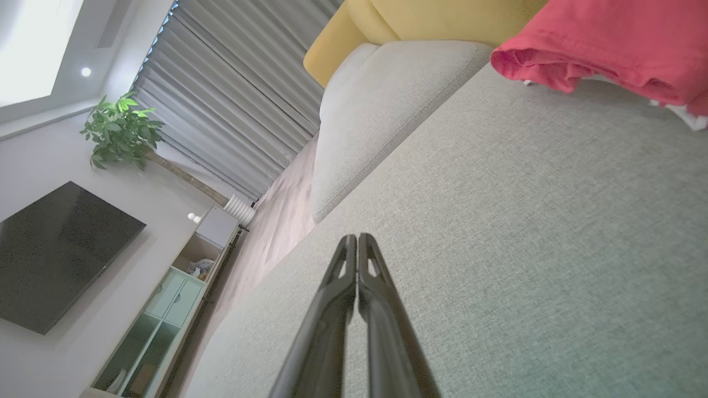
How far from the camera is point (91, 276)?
77.35 inches

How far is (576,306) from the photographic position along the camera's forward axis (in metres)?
0.136

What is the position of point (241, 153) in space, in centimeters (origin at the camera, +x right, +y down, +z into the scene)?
(-155.8, -93.9, 377.5)

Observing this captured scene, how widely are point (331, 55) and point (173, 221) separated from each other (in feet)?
7.696

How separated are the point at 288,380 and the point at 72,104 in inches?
171.66

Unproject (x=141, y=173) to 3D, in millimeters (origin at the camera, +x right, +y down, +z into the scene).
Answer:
(-2363, -538, 2984)

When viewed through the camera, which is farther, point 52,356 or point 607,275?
point 52,356

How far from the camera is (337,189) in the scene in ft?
2.126

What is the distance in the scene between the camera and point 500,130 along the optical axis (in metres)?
0.249

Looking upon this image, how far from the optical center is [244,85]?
3330 millimetres

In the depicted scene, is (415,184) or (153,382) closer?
(415,184)

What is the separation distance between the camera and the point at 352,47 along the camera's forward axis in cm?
247.2

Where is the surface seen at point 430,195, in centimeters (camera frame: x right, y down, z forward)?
(7.5, -2.5, 26.8)

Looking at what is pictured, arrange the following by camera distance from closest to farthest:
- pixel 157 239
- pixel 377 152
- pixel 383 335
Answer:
pixel 383 335, pixel 377 152, pixel 157 239

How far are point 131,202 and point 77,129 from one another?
3.395 ft

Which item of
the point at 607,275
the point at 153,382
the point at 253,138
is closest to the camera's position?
the point at 607,275

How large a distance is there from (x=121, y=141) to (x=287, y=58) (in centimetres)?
201.4

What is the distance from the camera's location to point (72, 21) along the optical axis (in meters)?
2.158

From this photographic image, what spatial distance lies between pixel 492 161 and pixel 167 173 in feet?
12.695

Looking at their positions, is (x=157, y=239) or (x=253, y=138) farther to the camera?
(x=253, y=138)

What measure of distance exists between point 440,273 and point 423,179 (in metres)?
0.121

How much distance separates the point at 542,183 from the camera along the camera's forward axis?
18.6cm

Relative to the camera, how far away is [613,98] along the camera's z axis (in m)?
0.180
